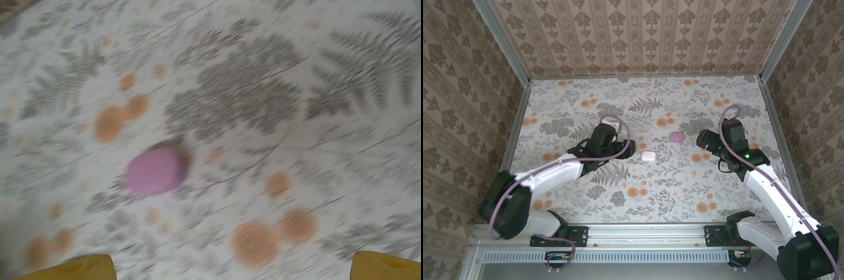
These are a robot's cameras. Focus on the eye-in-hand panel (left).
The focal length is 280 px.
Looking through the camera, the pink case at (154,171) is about 26 cm away.
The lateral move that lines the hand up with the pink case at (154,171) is 7 cm left.
